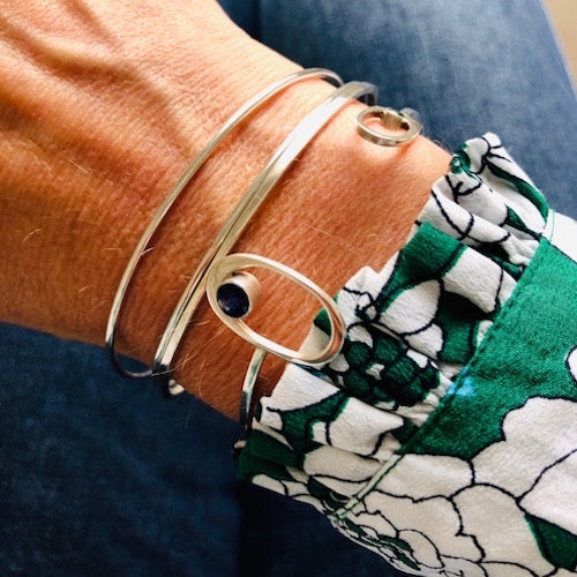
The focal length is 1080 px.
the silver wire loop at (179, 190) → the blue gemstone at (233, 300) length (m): 0.024
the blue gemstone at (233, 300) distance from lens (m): 0.172
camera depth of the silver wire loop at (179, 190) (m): 0.184
